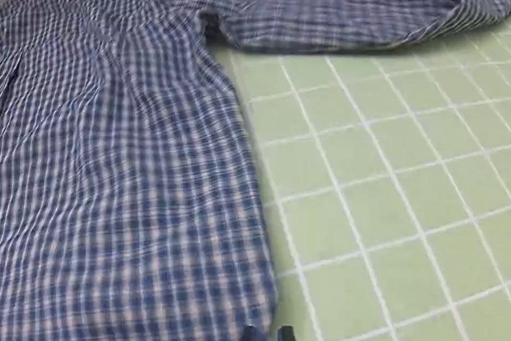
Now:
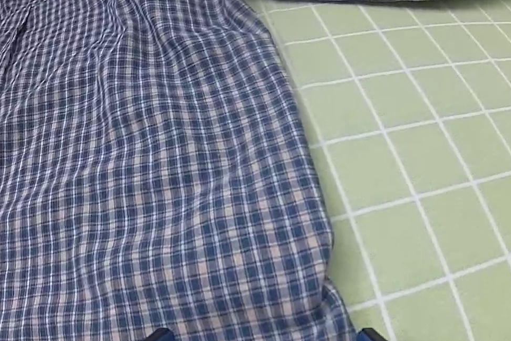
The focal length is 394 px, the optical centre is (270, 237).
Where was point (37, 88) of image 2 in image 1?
[25, 138]
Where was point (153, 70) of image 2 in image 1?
[125, 123]
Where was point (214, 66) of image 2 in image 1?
[182, 122]
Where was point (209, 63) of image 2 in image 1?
[177, 118]
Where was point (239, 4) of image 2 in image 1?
[209, 61]
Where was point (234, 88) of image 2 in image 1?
[198, 143]
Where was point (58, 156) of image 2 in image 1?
[40, 203]
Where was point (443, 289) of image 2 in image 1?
[385, 340]
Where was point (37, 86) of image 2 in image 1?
[25, 136]
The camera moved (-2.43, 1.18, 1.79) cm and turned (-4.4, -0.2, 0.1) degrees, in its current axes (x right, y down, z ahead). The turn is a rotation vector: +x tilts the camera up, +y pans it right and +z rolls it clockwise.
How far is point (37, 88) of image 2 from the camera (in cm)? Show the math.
In image 1: (25, 138)
Lens distortion: too large to triangulate
Depth: about 24.2 cm
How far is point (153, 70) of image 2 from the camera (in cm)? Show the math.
In image 1: (125, 123)
Lens distortion: too large to triangulate
Depth: about 23.5 cm
